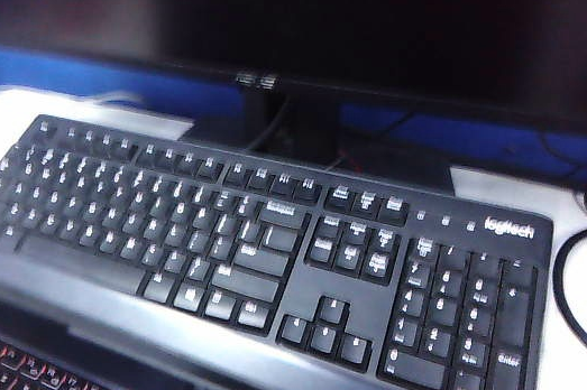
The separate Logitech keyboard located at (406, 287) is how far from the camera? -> Its depth is about 0.325 m.
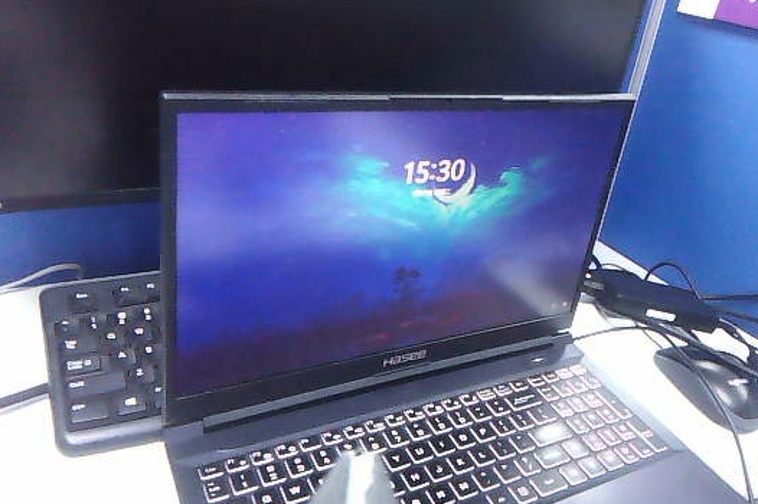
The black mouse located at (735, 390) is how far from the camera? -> Its depth is about 0.568 m.
